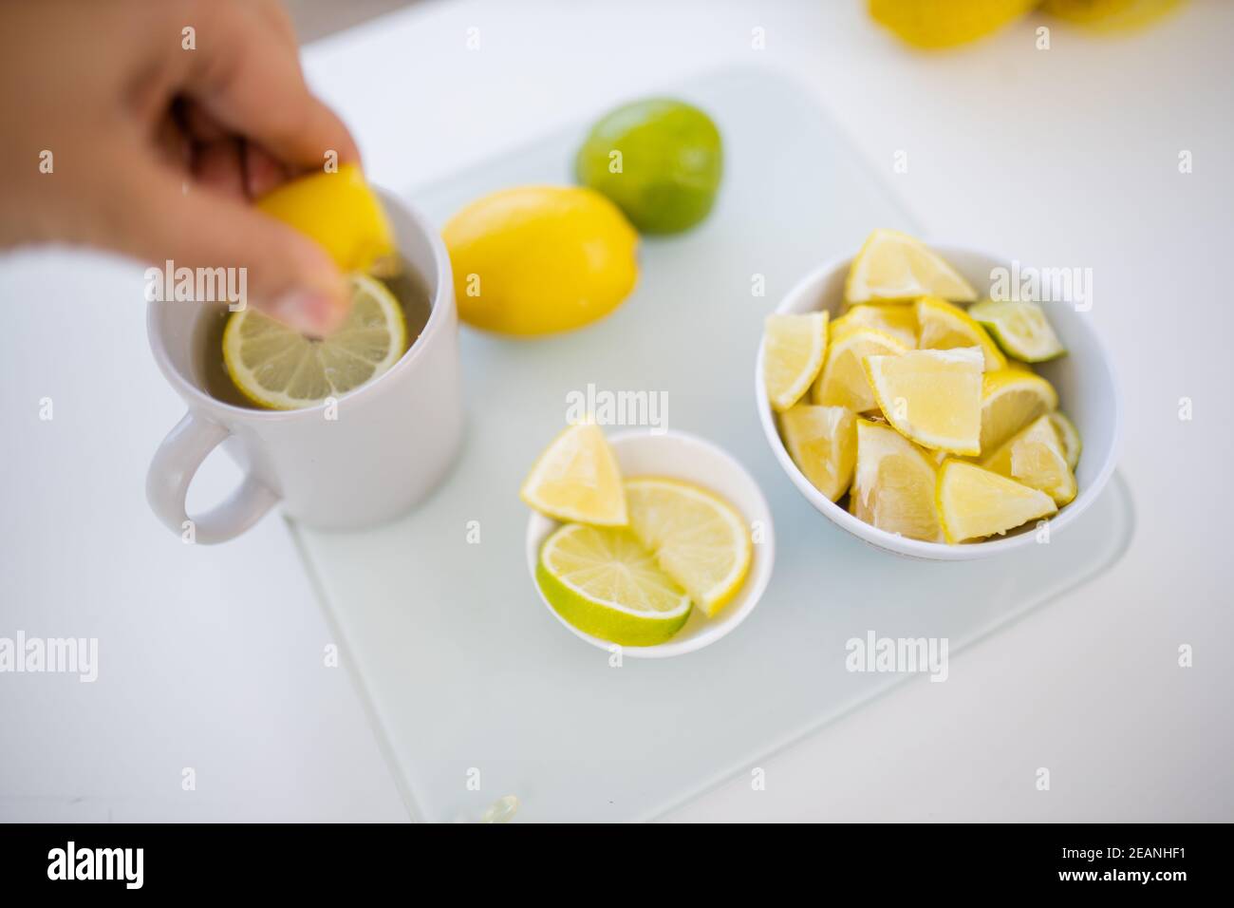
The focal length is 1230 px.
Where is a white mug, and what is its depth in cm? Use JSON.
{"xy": [313, 444], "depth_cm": 40.0}
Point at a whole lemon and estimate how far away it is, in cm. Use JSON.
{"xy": [541, 258], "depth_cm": 46.2}
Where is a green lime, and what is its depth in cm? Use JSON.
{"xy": [609, 586], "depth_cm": 42.2}
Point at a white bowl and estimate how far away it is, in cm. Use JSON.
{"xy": [1062, 372], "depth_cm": 45.0}
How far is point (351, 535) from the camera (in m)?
0.469
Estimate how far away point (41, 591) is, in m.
0.479
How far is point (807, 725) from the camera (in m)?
0.434
